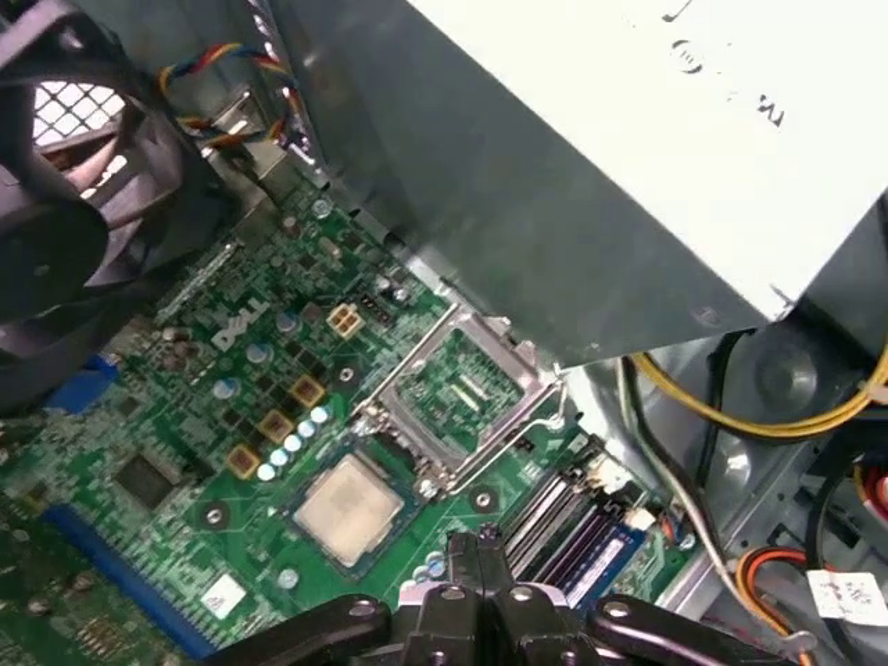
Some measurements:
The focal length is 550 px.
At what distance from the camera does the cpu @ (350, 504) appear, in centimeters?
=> 21.1 cm
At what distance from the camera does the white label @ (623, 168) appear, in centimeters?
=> 9.1 cm
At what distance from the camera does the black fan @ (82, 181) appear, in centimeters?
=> 13.3 cm
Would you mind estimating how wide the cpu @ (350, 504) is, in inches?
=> 1.3 in
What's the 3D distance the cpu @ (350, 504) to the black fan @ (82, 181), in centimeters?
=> 13.9 cm
